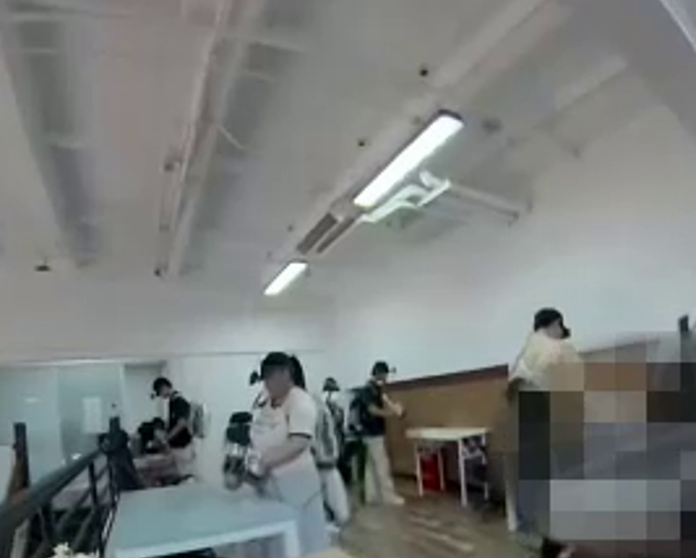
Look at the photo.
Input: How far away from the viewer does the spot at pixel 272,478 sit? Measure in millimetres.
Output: 1971 mm
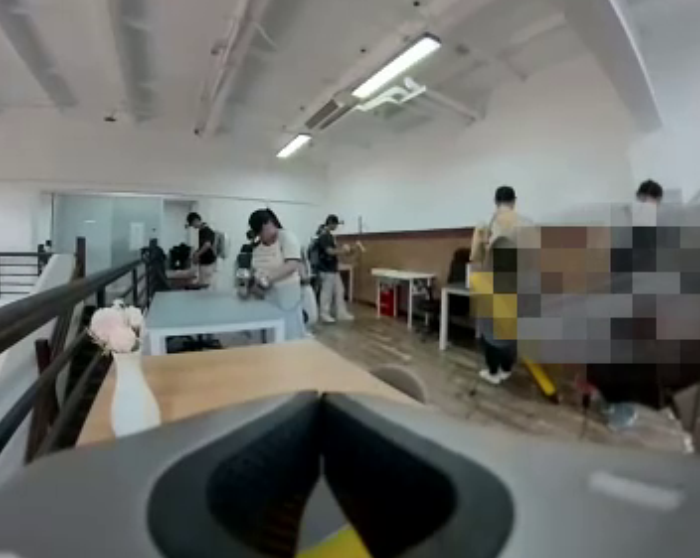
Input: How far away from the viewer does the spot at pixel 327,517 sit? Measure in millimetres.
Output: 347 mm
